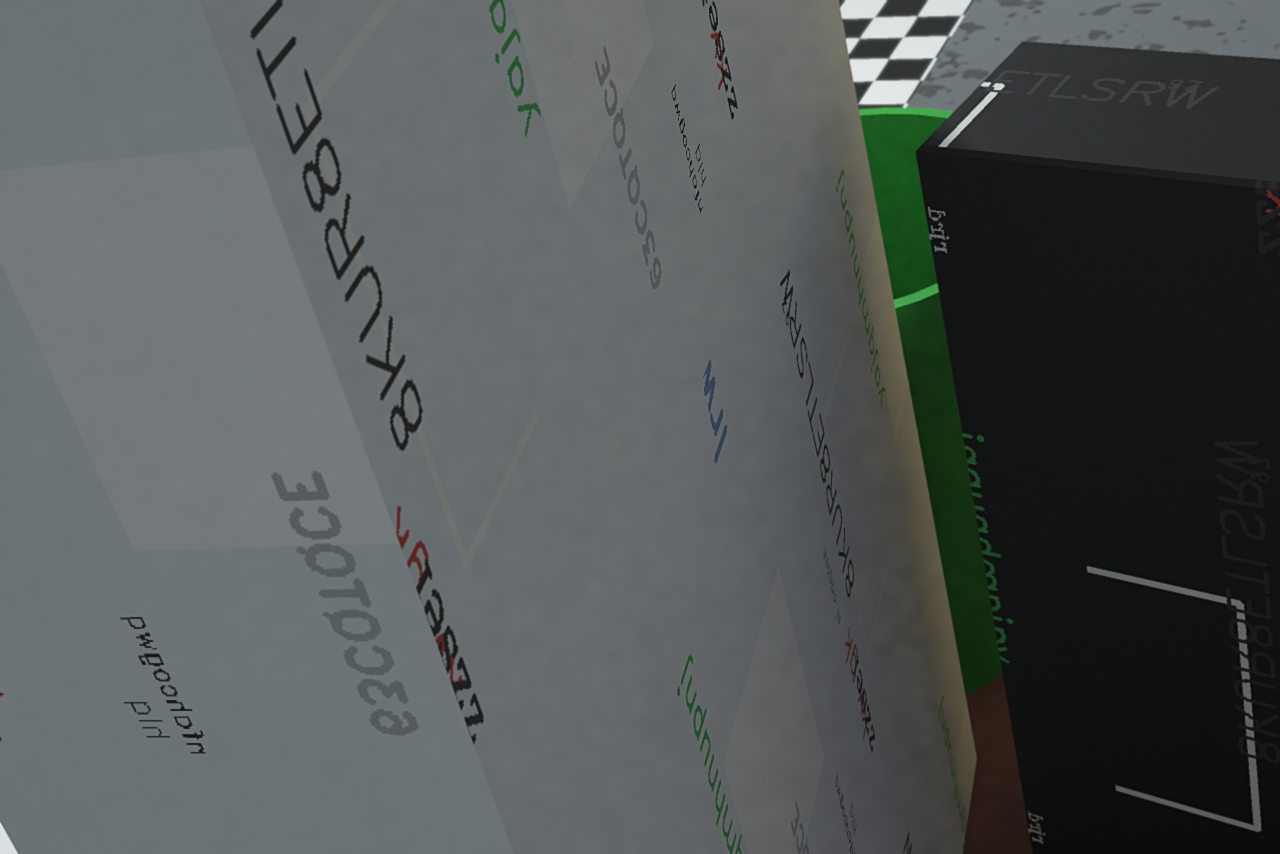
1. Tell me how far into the scene the point at (x=1172, y=651) sits, measured from the camera.
[A] 34 cm
[B] 65 cm
A
2. Tell me how far into the scene the point at (x=877, y=104) sits, measured from the camera.
[A] 235 cm
[B] 945 cm
[C] 471 cm
[D] 117 cm
A
3. Tell me how far into the scene the point at (x=1184, y=763) sits, measured from the camera.
[A] 59 cm
[B] 36 cm
[C] 97 cm
B
4. Tell me how far into the scene the point at (x=905, y=828) sits, measured from the camera.
[A] 37 cm
[B] 142 cm
[C] 19 cm
[D] 73 cm
A
5. Tell me how far into the scene the point at (x=687, y=31) sits, measured from the camera.
[A] 6 cm
[B] 26 cm
[C] 12 cm
B
6. Tell me how far into the scene the point at (x=875, y=785) sits, measured from the camera.
[A] 64 cm
[B] 212 cm
[C] 116 cm
[D] 35 cm
D
7. Distance between the point at (x=877, y=104) and the point at (x=1172, y=651) please
[A] 369 cm
[B] 205 cm
B
